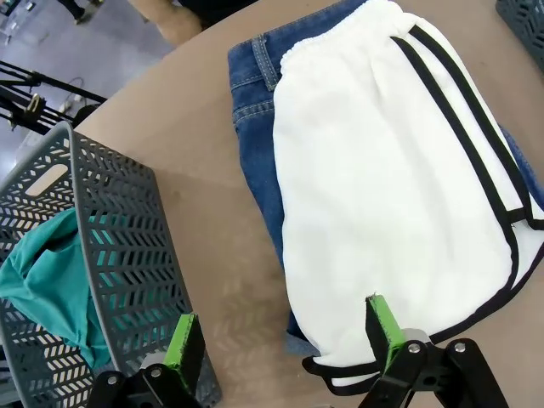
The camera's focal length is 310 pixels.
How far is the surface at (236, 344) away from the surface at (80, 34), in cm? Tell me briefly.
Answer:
Approximately 156.6 cm.
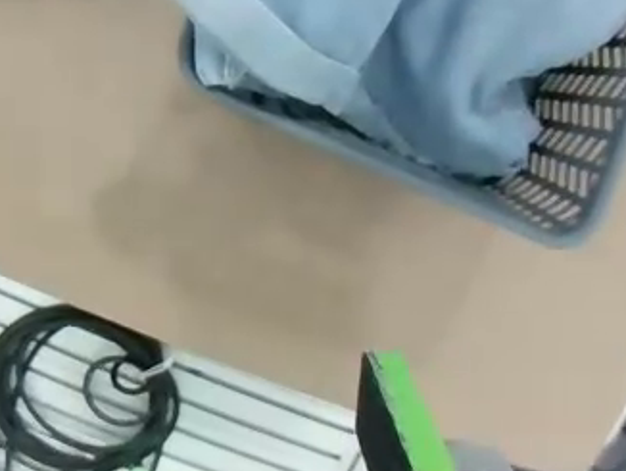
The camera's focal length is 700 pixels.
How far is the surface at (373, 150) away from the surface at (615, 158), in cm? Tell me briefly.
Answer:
Approximately 12.5 cm.
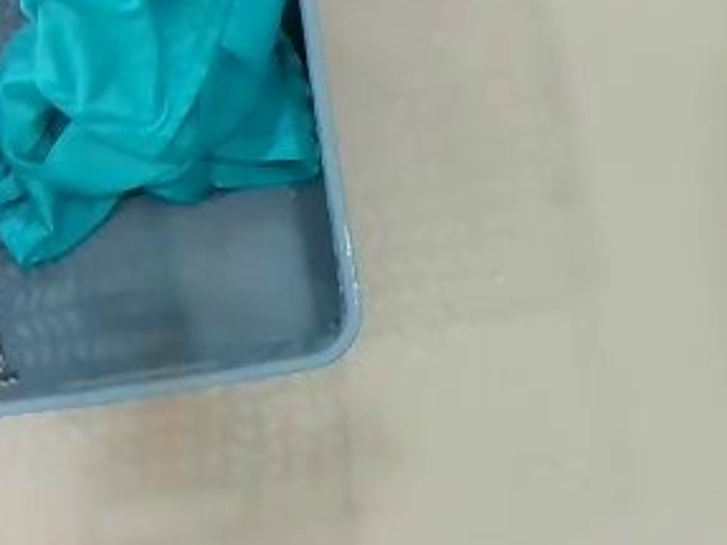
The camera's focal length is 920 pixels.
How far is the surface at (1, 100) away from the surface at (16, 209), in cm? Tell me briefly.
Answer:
Approximately 6.5 cm.
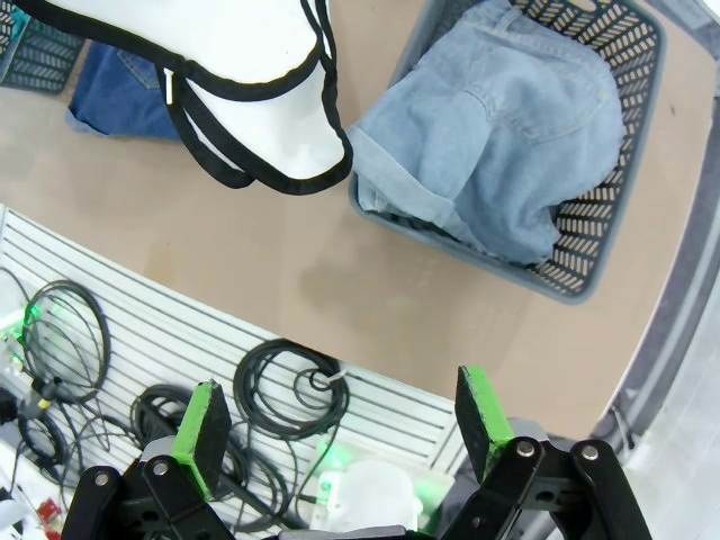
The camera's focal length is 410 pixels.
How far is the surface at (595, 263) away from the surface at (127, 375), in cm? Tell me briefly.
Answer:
Approximately 72.5 cm.
